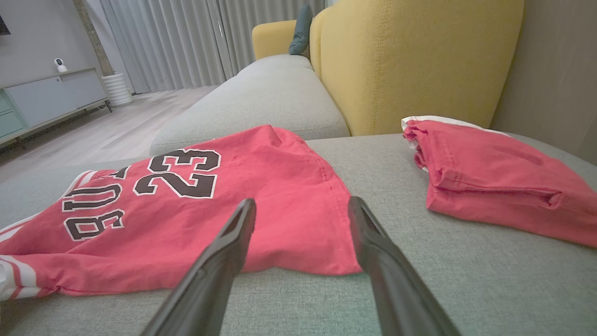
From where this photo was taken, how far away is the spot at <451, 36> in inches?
16.6 inches.
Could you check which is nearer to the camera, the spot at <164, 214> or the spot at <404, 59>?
The spot at <164, 214>.
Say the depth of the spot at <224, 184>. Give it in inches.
10.2 inches.
